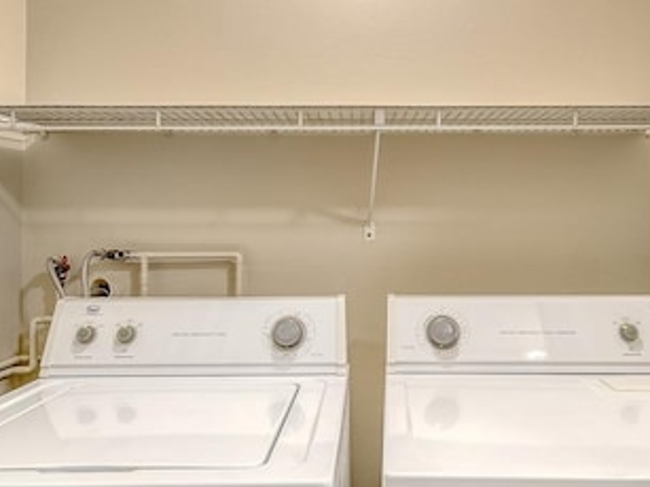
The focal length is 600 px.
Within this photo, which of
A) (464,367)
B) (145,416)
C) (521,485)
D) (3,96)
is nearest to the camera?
(521,485)

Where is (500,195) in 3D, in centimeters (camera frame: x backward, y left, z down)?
(-185, -56, -15)

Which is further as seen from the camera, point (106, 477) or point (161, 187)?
point (161, 187)

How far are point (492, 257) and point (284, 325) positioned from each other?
0.72 m

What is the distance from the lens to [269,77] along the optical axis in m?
1.87

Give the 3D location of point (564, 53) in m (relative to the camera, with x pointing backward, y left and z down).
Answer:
(-1.80, -0.75, -0.59)

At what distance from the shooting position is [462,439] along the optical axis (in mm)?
1019

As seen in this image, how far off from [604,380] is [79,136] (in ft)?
5.43

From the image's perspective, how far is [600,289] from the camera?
183 centimetres

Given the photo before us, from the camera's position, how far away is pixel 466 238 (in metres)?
1.86

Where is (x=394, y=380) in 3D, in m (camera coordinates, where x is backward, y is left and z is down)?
(-1.43, -0.17, 0.32)

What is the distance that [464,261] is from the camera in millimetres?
1868

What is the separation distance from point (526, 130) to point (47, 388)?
1.38 m

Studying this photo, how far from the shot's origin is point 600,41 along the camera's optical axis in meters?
1.79

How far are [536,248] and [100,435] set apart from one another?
4.38 ft

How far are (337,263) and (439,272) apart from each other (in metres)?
0.32

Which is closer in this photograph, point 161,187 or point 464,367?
point 464,367

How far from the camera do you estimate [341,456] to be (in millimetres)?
1110

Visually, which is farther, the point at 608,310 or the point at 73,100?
the point at 73,100

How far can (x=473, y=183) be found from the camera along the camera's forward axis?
1852 mm

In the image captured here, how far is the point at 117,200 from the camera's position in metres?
1.92

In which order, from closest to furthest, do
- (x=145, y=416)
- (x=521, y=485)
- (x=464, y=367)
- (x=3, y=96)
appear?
(x=521, y=485), (x=145, y=416), (x=464, y=367), (x=3, y=96)

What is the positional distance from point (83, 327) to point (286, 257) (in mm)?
603
